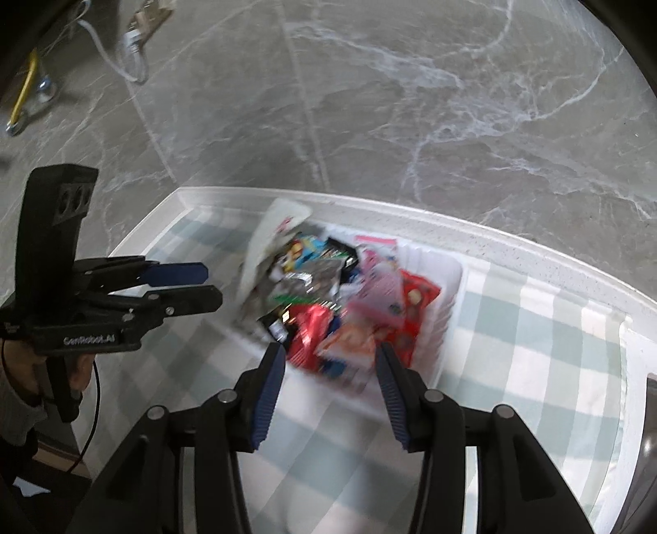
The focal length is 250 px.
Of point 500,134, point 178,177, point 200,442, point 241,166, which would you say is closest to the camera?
point 200,442

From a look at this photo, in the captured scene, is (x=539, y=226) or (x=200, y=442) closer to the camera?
(x=200, y=442)

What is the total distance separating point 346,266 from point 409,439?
209mm

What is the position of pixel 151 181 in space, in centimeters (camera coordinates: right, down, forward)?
(-44.2, -25.1, 47.3)

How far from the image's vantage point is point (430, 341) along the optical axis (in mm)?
236

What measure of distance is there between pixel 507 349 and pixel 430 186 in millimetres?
201

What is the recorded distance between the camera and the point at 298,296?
0.791 ft

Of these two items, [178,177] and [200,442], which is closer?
[200,442]

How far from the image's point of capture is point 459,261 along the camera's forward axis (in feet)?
0.845

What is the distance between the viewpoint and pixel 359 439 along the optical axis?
195 mm

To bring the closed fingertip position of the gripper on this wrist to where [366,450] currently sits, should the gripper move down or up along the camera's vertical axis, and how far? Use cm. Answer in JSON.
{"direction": "down", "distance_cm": 11.3}

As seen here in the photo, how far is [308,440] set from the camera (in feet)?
0.663

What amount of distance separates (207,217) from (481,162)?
0.519 m

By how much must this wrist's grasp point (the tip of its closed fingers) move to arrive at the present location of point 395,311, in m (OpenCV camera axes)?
(0.054, -0.013, 0.073)

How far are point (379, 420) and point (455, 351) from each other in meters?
0.104

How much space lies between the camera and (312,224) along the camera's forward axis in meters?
0.358

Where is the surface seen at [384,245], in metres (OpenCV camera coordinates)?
(0.061, -0.042, 0.273)

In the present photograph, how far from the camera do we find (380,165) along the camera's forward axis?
0.883 ft

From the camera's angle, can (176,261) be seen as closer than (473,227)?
No

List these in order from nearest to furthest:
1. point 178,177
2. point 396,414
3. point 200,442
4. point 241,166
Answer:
1. point 200,442
2. point 396,414
3. point 241,166
4. point 178,177

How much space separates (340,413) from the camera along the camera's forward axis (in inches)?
8.40

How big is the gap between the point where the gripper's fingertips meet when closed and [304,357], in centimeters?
10.3

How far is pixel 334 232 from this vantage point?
0.339m

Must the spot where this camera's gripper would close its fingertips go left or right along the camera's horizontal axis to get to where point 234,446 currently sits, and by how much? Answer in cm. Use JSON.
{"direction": "left", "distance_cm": 3.1}

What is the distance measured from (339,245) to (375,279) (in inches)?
3.31

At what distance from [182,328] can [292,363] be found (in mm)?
200

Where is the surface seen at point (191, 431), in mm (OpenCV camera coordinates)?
(-44, 48, 62)
